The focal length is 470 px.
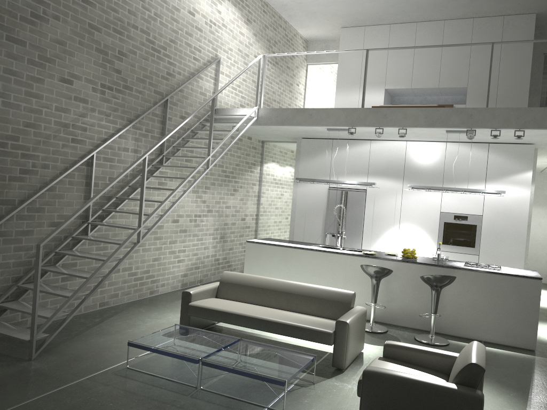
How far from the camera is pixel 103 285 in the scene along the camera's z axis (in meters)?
6.61

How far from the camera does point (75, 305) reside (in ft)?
20.3

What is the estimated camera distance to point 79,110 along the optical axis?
5.98 m

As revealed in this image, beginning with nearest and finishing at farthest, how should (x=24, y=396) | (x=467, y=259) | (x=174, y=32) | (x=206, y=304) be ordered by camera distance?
(x=24, y=396) < (x=206, y=304) < (x=174, y=32) < (x=467, y=259)

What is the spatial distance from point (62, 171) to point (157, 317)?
7.45 ft

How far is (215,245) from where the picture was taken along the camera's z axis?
924 cm

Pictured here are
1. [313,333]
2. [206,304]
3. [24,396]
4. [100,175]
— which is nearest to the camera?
[24,396]

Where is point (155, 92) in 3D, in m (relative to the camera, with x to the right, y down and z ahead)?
(-1.81, -1.73, 7.26)

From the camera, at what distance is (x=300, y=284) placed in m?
5.87

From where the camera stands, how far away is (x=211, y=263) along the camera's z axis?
9.17m

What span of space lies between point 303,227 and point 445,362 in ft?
18.8

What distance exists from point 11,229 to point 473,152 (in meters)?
7.22

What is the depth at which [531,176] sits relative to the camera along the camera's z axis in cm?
796

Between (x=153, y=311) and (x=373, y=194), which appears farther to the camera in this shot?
(x=373, y=194)

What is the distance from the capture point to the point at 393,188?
890cm

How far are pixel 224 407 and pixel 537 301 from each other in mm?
4548

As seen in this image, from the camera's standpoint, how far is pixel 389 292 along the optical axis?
703cm

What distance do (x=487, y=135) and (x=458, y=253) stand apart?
2.16 m

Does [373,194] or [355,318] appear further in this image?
[373,194]

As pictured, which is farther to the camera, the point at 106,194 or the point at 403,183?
the point at 403,183

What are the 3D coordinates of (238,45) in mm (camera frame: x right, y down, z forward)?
(-696, -3185, 9429)

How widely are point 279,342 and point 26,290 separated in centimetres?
300

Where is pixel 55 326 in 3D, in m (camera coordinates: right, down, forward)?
(-2.61, 1.45, 5.67)
